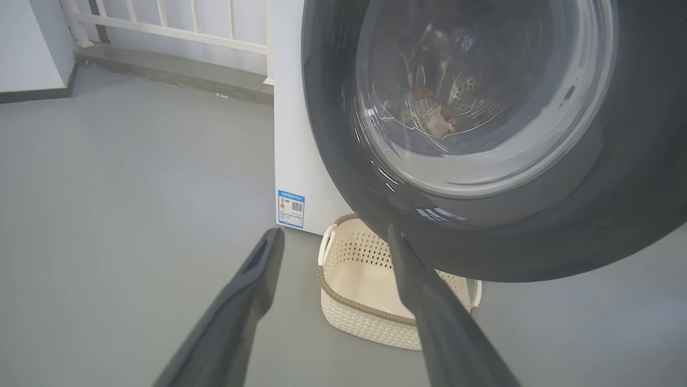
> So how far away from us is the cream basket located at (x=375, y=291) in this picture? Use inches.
22.6
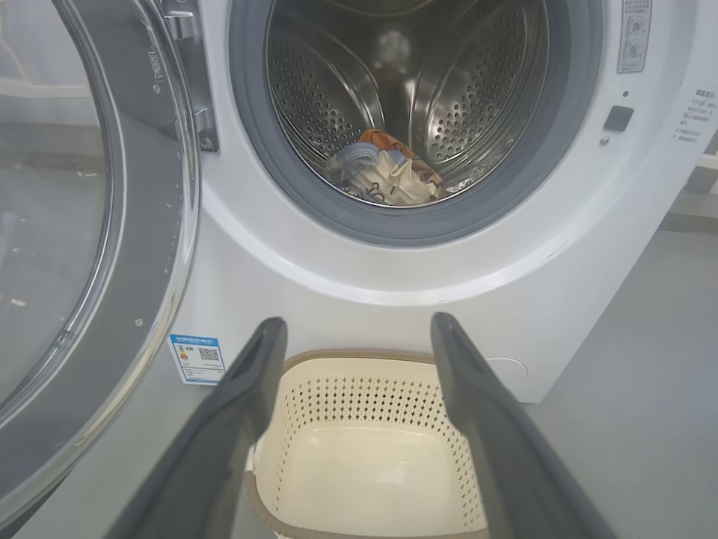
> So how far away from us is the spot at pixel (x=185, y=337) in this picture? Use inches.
19.2
